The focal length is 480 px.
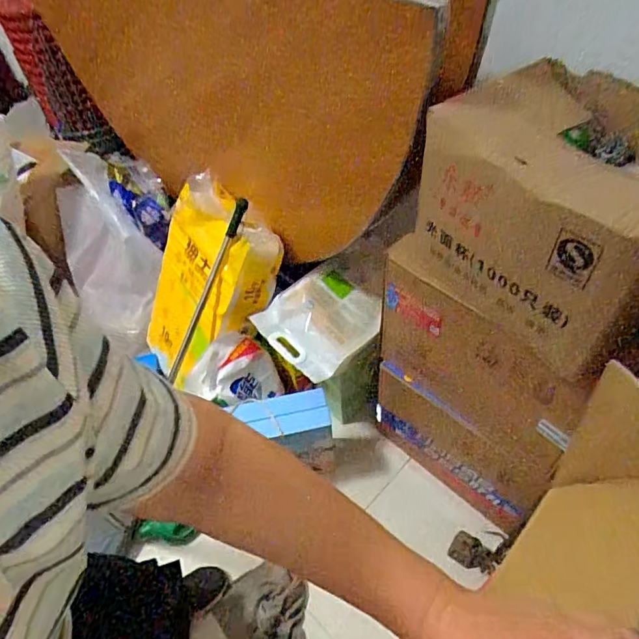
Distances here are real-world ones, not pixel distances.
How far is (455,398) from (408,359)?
125 millimetres

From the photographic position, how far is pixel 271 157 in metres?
0.888

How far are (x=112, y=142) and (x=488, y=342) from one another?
1439mm

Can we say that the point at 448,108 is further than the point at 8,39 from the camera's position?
No

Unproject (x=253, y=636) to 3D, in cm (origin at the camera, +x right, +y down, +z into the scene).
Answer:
(-14.4, 69.1, 103.7)

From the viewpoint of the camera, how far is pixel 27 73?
5.435 feet

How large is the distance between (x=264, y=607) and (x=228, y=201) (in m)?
0.951

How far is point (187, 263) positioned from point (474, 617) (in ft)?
3.511

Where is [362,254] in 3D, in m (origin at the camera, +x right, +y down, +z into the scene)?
(0.102, -0.152, 1.120)

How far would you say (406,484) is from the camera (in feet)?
4.277

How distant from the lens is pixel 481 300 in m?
0.754

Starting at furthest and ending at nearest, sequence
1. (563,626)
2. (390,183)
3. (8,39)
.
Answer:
(8,39), (390,183), (563,626)

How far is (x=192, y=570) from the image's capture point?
1.141 metres

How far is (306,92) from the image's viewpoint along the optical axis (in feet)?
2.026

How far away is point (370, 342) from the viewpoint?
109.5 cm

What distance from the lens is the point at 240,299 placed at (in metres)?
1.146

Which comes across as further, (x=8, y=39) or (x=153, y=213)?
(x=8, y=39)

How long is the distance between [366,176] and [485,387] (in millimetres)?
450

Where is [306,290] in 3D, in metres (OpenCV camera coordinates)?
(-0.031, -0.071, 1.166)

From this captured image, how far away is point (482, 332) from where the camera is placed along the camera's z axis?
2.662ft

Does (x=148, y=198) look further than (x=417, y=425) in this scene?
Yes

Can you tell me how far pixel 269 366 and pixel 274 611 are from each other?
1.821 ft

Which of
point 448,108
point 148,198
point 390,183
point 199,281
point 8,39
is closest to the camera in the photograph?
point 448,108
